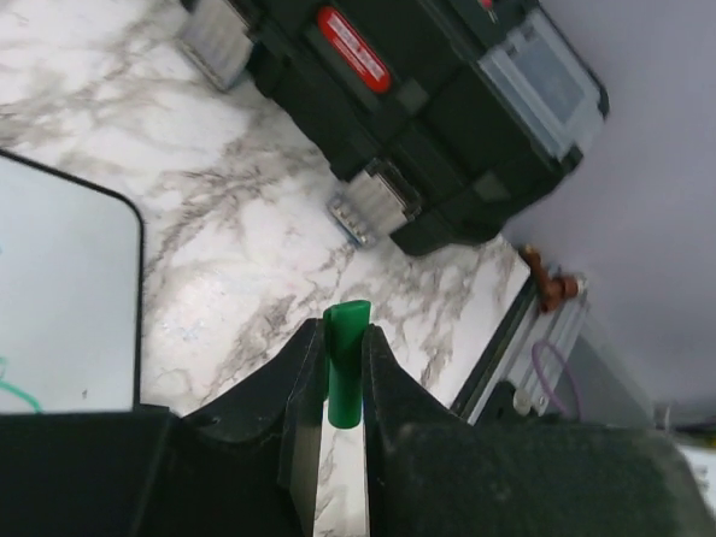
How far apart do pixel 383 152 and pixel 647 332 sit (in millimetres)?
484

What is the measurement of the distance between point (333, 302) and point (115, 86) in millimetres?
287

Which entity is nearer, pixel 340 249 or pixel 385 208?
pixel 385 208

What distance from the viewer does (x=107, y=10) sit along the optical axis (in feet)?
1.486

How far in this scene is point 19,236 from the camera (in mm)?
299

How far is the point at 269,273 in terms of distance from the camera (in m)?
0.454

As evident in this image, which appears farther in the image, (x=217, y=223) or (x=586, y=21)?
(x=586, y=21)

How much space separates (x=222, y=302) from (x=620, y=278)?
20.41 inches

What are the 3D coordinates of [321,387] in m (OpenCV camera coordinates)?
(-0.010, 0.032, 0.129)

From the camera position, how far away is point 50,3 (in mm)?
426

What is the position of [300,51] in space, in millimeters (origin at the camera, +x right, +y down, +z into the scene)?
(-51, -192, 418)

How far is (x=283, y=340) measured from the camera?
44.1cm

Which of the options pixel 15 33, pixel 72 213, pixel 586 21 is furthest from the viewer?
pixel 586 21

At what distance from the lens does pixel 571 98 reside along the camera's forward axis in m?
0.433

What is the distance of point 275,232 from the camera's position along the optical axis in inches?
18.54

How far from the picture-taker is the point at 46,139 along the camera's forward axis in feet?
1.275

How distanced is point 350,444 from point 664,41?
48.5 centimetres

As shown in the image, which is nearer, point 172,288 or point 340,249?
point 172,288

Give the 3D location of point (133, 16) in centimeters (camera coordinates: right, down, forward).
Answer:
(-22.1, -24.8, 46.4)

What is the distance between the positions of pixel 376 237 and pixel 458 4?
226mm

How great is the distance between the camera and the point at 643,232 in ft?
1.877

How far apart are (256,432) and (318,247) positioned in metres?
0.429

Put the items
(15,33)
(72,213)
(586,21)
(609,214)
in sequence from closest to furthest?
(72,213), (15,33), (586,21), (609,214)
